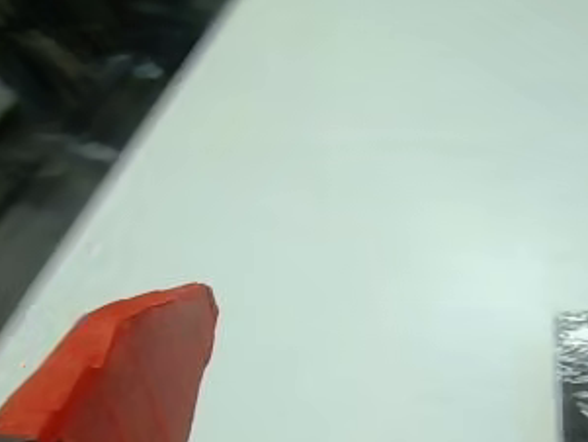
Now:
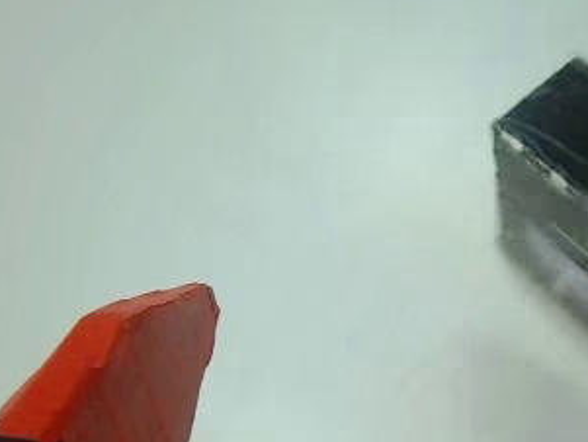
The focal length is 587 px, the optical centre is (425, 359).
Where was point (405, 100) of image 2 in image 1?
[522, 235]
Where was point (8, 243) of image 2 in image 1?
[251, 347]
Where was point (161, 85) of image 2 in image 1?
[356, 241]
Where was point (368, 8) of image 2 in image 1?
[494, 184]
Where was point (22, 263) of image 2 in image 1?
[261, 358]
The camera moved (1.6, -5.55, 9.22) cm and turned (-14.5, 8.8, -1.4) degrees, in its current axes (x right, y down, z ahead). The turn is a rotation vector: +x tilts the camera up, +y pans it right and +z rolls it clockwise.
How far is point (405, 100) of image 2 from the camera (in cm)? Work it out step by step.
In image 1: (522, 235)
Lens distortion: small
With the camera's turn undone = (522, 235) rotated by (14.5, -8.8, 1.4) degrees = (440, 72)
Disparity in x = 440 - 405 = 35 px
Pixels from centre = 440 - 425 = 15 px
Depth = (focal length × move right - pixels from centre × move ahead) / disparity = (587 × 1.6 - 15 × 9.22) / 35 = (939.2 - 138.3) / 35 = 800.9 / 35 = 22.9 cm
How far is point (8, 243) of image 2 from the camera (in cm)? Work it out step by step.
In image 1: (251, 347)
Lens distortion: small
With the camera's turn undone = (251, 347) rotated by (14.5, -8.8, 1.4) degrees = (140, 182)
Disparity in x = 140 - 8 = 132 px
Pixels from centre = 140 - 425 = -285 px
Depth = (focal length × move right - pixels from centre × move ahead) / disparity = (587 × 1.6 - (-285) × 9.22) / 132 = (939.2 - (-2627.7)) / 132 = 3566.9 / 132 = 27.0 cm
